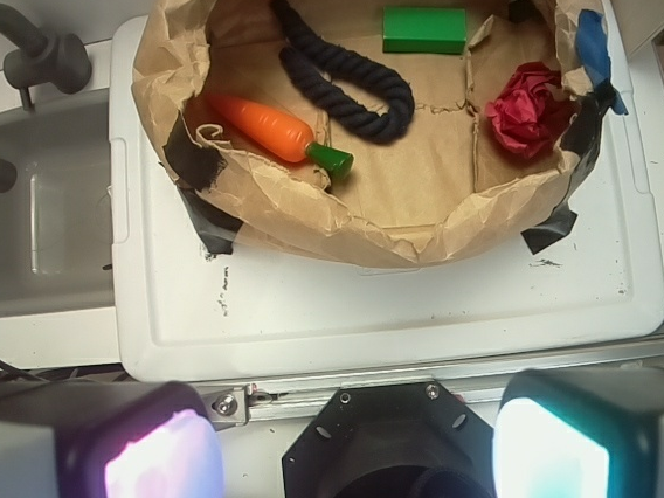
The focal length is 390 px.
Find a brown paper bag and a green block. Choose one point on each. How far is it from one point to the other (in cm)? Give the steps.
Brown paper bag: pixel (435, 196), depth ≈ 28.1 cm
Green block: pixel (414, 29), depth ≈ 28.5 cm
Offset across the image ≈ 13.0 cm
Depth offset = 28.5 - 28.1 = 0.4 cm
Total distance = √(offset across the image² + depth offset²) = √(13.0² + 0.4²) = 13.0 cm
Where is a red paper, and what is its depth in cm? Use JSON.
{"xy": [528, 118], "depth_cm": 24.3}
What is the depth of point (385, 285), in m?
0.28
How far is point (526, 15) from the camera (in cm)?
28.2
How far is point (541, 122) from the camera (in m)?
0.25
